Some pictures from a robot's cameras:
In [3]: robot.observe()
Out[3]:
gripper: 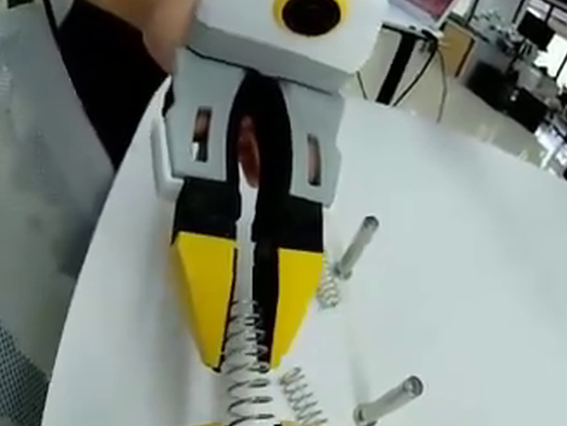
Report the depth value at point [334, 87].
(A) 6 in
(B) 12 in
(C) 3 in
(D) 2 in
(A) 6 in
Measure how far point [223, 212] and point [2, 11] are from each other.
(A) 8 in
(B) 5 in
(A) 8 in
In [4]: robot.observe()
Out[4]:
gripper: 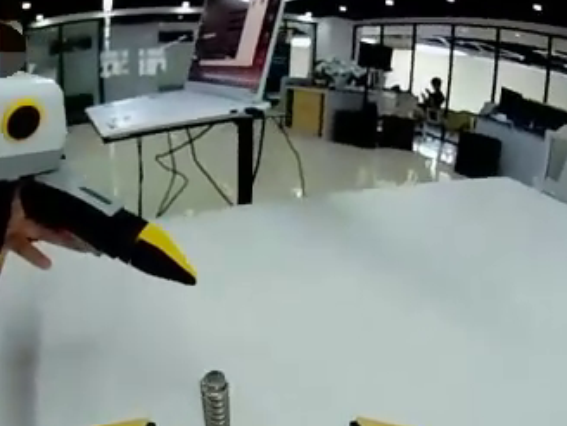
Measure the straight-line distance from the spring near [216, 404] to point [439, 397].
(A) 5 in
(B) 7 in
(B) 7 in
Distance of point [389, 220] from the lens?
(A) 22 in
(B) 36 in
(A) 22 in
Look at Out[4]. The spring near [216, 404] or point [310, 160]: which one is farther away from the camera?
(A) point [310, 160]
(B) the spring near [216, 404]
(A) point [310, 160]
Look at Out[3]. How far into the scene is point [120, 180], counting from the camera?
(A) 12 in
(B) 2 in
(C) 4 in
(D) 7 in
(A) 12 in
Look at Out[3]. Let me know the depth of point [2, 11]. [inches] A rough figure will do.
6 in
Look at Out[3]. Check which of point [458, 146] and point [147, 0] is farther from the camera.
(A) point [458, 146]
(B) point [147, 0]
(A) point [458, 146]
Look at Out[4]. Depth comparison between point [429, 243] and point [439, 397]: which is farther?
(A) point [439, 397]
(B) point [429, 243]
(B) point [429, 243]
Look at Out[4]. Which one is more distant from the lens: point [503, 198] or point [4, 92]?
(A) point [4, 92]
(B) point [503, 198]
(B) point [503, 198]
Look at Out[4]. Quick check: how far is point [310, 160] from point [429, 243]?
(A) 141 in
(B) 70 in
(A) 141 in
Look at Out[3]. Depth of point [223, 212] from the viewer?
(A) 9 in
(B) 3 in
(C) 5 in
(C) 5 in
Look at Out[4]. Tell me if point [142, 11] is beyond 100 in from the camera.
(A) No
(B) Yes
(B) Yes
